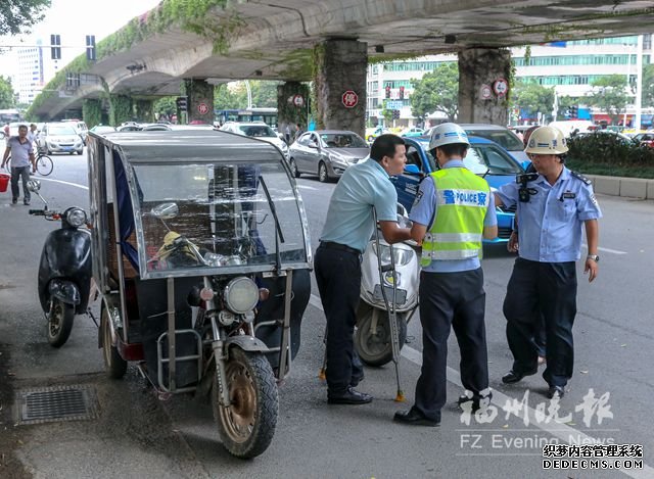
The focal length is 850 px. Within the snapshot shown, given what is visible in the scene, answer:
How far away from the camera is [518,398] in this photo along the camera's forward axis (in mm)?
5797

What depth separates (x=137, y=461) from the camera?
4746 mm

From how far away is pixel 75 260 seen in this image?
7.21m

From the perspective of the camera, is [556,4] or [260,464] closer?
[260,464]

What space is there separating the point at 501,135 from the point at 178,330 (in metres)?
12.6

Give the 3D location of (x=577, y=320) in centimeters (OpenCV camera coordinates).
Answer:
(238, 77, 809)

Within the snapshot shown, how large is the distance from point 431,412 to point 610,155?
18.7 metres

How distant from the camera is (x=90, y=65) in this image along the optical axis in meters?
52.6

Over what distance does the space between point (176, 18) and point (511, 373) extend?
27.9m

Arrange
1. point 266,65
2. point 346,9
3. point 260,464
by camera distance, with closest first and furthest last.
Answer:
point 260,464
point 346,9
point 266,65

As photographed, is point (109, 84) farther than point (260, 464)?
Yes

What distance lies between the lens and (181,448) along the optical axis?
4.90 m

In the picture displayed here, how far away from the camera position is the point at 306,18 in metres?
26.2

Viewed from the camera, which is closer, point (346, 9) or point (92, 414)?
point (92, 414)

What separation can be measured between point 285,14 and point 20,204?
11810 mm

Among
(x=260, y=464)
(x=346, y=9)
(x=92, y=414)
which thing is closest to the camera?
(x=260, y=464)

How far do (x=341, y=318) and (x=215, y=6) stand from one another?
23038mm

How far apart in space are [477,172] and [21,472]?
907cm

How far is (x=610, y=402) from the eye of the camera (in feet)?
18.6

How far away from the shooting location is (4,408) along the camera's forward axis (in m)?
5.63

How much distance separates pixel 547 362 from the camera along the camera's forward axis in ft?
19.3

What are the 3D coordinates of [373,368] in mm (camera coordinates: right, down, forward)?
(353, 978, 6469)

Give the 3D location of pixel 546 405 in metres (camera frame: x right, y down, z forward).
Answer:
(1.45, 1.11, 5.65)
